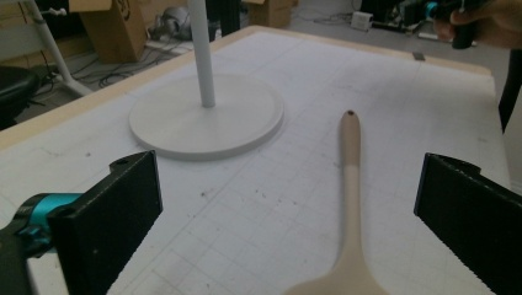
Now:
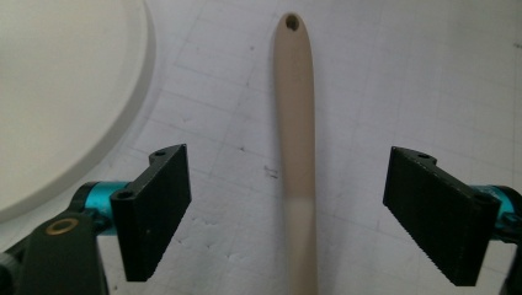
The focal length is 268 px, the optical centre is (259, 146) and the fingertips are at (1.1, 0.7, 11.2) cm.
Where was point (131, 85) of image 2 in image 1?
[272, 125]
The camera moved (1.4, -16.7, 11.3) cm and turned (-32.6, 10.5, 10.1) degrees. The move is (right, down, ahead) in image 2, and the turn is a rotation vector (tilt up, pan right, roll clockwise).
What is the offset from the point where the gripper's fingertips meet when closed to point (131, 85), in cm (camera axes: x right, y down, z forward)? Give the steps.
Match in image 1: (272, 125)
Lens distortion: small
Corrected for the turn = (272, 125) rotated by (32.6, -10.5, -10.1) degrees = (197, -55)
Disparity in y = -55 - 85 = -140 px
Pixels from centre = -55 - 146 = -201 px
Depth = (focal length * move down - pixels from centre * move ahead) / disparity = (268 * (-16.7) - (-201) * 11.3) / (-140) = (-4475.6 - (-2271.3)) / (-140) = -2204.3 / (-140) = 15.7 cm
Right of the camera: about -7.7 cm
Down from the camera: about -3.7 cm
Offset = (right, down, depth) - fingertips = (-7.7, -3.7, 15.7) - (1.1, 0.7, 11.2) = (-8.8, -4.4, 4.5) cm
Between the fingers? no
